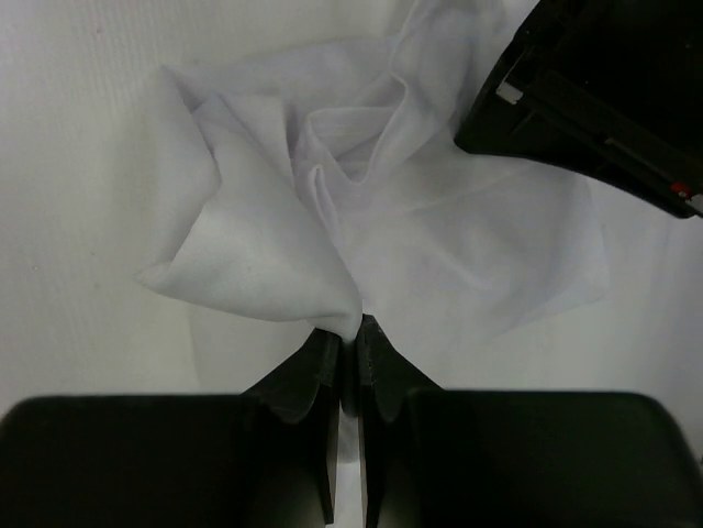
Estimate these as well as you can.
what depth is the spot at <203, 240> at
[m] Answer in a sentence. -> The camera's distance to the spot at <203, 240> comes out to 0.120 meters.
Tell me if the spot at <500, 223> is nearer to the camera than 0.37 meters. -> Yes.
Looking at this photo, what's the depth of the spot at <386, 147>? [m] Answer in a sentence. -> The camera is separated from the spot at <386, 147> by 0.228 meters.
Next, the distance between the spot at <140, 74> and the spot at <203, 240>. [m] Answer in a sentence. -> Measured point to point, the spot at <140, 74> and the spot at <203, 240> are 0.117 meters apart.
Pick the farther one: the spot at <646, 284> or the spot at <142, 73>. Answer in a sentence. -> For the spot at <646, 284> versus the spot at <142, 73>, the deeper object is the spot at <646, 284>.
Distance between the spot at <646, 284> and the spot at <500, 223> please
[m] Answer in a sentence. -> A string stretched from the spot at <646, 284> to the spot at <500, 223> would measure 0.181 meters.
